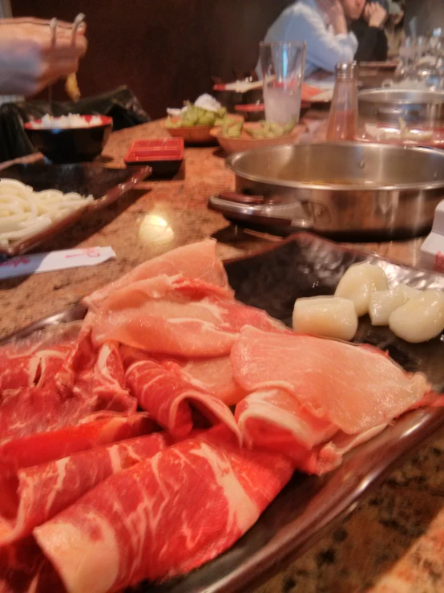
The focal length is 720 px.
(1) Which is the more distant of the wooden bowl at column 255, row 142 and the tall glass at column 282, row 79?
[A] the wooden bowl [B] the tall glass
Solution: B
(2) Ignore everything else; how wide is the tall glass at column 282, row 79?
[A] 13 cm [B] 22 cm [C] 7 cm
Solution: C
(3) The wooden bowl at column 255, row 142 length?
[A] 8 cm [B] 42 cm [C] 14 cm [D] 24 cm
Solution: C
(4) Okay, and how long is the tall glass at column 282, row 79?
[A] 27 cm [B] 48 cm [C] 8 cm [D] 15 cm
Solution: D
